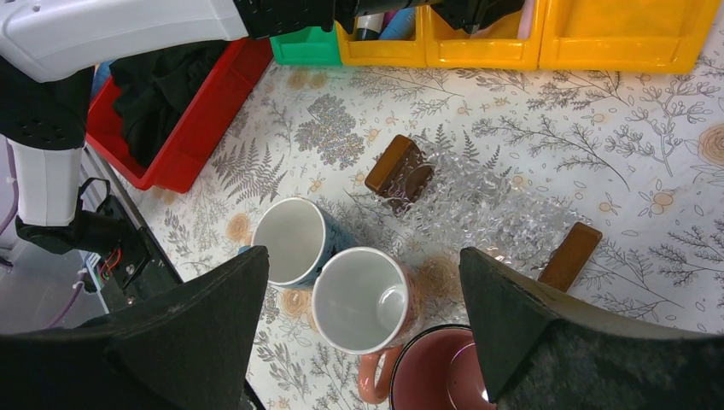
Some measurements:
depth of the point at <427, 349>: 258 millimeters.
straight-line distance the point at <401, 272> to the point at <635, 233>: 207 millimeters.
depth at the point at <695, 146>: 312 millimeters.
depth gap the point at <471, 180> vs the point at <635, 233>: 78 millimeters.
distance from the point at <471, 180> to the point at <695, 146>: 188 millimeters.
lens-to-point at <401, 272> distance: 277 millimeters.
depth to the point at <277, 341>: 431 millimeters.
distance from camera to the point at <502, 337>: 103 millimeters.
